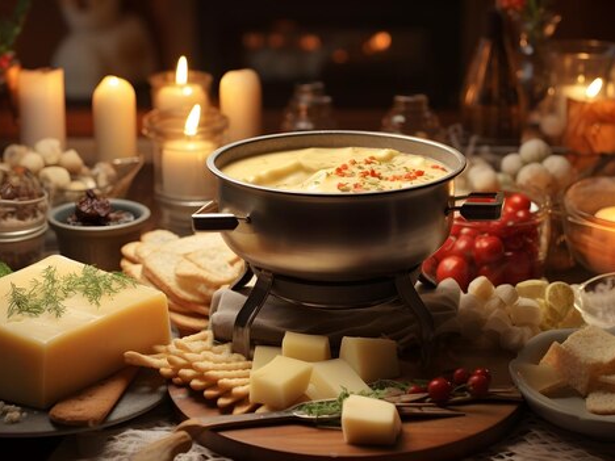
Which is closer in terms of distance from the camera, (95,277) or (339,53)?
(95,277)

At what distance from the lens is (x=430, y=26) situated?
4.53m

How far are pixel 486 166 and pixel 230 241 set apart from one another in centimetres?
91

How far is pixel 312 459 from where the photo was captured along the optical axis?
149 cm

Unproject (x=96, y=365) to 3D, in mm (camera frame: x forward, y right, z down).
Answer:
(1666, -330, 212)

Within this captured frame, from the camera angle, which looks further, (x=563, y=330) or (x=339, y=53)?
(x=339, y=53)

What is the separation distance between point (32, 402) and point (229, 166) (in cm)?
54

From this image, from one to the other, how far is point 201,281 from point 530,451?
2.22 feet

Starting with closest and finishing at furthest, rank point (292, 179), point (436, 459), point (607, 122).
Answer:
1. point (436, 459)
2. point (292, 179)
3. point (607, 122)

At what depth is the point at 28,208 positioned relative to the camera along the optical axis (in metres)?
2.12

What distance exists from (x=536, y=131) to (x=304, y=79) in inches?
81.7

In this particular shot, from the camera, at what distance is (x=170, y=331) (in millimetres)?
1810

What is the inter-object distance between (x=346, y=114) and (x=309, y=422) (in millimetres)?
2118

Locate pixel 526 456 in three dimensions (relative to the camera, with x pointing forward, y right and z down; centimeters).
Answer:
(156, 32, 33)

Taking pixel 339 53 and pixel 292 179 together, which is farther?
pixel 339 53

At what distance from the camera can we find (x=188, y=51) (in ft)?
15.2

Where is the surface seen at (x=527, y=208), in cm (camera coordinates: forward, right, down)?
(213, 44, -4)

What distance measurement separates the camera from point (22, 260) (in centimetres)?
213

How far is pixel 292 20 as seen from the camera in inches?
183

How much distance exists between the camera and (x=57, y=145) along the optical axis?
2429mm

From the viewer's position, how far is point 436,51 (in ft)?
14.9

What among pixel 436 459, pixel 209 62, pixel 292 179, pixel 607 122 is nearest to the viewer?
pixel 436 459

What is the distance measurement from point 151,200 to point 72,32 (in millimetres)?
2266
